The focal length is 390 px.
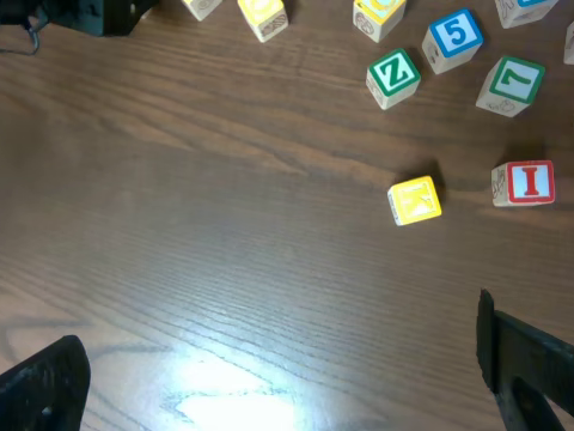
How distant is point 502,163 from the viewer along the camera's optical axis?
0.312 metres

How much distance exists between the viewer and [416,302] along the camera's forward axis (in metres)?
0.316

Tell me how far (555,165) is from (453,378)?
0.183m

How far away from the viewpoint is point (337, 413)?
0.320 meters

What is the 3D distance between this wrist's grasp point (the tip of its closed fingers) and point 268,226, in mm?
244

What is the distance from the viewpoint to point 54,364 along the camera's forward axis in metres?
0.081

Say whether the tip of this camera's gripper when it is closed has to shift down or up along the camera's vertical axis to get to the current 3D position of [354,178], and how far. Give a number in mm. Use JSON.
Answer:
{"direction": "up", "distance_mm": 65}

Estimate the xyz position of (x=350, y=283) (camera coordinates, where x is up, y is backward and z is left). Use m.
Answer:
(-0.056, -0.324, -0.052)

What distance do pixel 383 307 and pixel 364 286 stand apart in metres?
0.022

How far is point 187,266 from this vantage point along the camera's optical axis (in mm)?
346

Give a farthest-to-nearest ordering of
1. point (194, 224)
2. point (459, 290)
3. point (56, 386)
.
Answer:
point (194, 224), point (459, 290), point (56, 386)

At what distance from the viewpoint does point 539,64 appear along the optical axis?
12.30 inches

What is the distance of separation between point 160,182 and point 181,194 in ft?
0.077

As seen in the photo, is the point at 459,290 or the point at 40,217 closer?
the point at 459,290

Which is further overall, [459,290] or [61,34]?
[61,34]

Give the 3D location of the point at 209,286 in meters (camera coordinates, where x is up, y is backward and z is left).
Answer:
(-0.063, -0.342, 0.069)

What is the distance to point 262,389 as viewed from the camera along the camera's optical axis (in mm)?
330

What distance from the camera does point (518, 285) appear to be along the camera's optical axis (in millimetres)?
306

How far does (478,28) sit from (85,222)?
1.223ft

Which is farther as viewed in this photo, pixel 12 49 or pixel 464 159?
pixel 12 49

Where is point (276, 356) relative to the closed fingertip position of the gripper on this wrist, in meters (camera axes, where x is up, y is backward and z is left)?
(-0.085, -0.235, 0.005)

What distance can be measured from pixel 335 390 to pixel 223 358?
9.9 cm

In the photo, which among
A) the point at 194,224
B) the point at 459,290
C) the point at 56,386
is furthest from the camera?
the point at 194,224

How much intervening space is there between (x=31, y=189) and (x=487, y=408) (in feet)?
1.477

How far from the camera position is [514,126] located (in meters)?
0.313

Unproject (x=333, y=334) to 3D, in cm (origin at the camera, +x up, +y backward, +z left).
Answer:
(-9.9, -32.4, -3.8)

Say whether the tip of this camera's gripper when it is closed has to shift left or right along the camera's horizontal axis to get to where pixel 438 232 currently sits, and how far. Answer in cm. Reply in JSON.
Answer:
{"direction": "right", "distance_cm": 12.5}
